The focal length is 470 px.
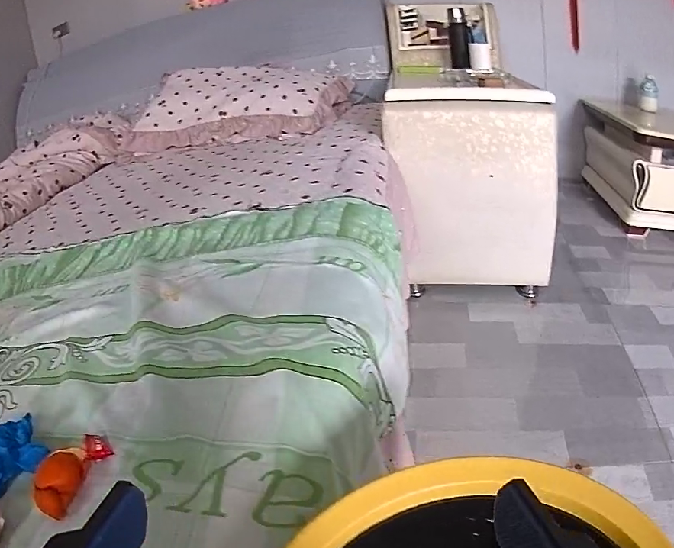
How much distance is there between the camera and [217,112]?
1.614 m

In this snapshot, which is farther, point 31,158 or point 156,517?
point 31,158

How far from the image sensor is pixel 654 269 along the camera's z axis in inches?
56.27

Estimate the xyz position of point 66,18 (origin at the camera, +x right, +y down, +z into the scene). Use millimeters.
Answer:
(-1540, -1592, 2135)

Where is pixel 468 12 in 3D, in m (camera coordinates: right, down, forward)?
(0.557, -1.144, 1.740)

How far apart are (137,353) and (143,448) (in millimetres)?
156

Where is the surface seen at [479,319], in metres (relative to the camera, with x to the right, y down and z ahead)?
(0.401, 0.119, 1.274)

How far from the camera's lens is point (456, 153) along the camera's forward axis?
1167 mm

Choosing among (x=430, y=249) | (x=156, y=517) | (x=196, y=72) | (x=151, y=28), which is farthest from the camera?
(x=151, y=28)

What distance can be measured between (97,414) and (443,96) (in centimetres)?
107.6

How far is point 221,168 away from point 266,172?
0.261 m

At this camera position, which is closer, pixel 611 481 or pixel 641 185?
pixel 611 481

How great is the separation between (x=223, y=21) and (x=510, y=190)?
1540 millimetres

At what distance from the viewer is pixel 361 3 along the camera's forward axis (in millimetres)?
1811

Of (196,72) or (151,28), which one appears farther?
(151,28)

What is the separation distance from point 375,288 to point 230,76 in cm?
147.2

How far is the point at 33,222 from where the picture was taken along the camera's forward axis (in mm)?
1151

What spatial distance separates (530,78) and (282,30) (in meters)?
1.186

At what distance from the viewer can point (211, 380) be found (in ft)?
1.403

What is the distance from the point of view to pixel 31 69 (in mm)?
2220

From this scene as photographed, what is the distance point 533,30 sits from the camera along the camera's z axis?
192.3 cm

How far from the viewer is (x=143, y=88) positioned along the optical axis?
1.941m

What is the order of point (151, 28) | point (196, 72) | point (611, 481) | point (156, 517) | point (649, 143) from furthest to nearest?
point (151, 28)
point (196, 72)
point (649, 143)
point (611, 481)
point (156, 517)
